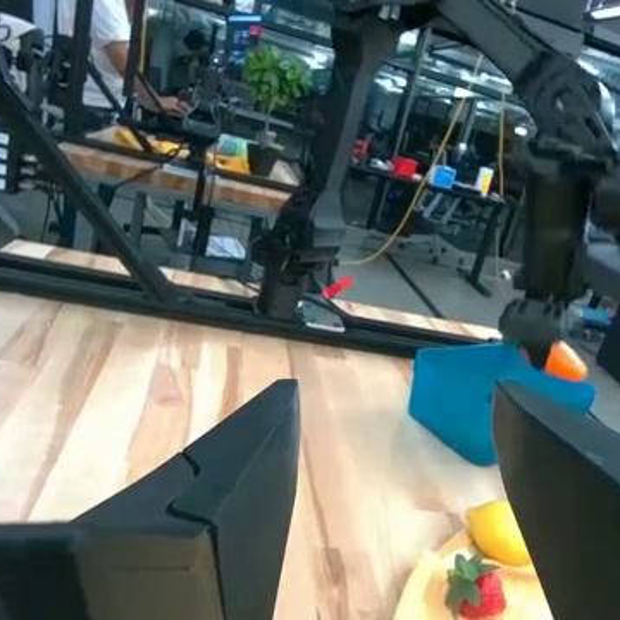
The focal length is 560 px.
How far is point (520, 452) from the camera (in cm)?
9.3
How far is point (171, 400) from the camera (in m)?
0.491
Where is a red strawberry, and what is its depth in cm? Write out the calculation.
Position in the image: (481, 591)
Opposite edges: (450, 586), (500, 586)
Size in the image = 500 − 450 = 50 px
Real size ≈ 3.0 cm
Distance from the camera = focal length × real size ÷ size in the image = 560 × 3.0 ÷ 50 = 33.6 cm
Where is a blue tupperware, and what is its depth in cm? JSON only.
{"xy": [460, 424], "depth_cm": 53.3}
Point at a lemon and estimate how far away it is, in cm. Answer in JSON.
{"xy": [491, 522], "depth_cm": 41.2}
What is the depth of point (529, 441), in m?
0.090
